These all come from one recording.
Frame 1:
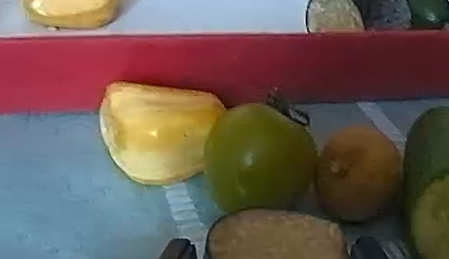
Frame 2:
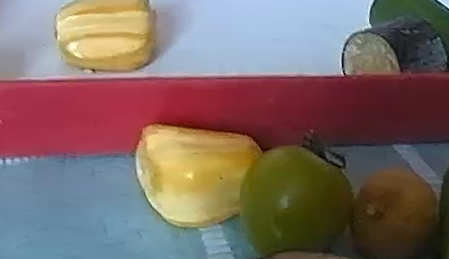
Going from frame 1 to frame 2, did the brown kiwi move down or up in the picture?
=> down
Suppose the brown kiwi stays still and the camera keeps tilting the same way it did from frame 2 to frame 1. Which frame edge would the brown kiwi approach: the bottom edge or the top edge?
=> the top edge
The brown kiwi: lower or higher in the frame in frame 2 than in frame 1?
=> lower
